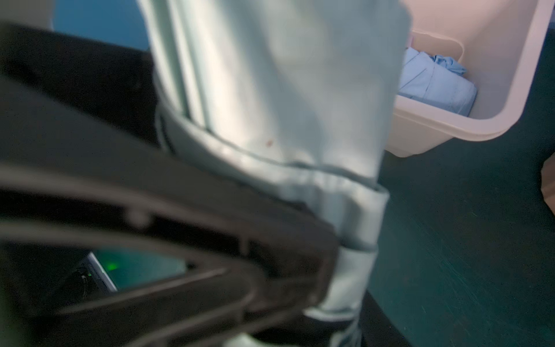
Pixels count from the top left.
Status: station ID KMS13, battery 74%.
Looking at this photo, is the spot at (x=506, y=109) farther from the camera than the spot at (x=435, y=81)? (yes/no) no
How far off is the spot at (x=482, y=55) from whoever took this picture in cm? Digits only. 22.5
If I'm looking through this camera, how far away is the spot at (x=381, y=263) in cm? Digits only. 26.4
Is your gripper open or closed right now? Closed on some fabric
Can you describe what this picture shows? A black gripper holds pale blue-green fabric above a dark green surface, with a white bin containing a light blue item nearby.
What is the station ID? KMS13
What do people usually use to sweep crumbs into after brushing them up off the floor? A dustpan
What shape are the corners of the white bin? Rounded
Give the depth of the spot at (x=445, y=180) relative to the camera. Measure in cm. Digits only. 27.8
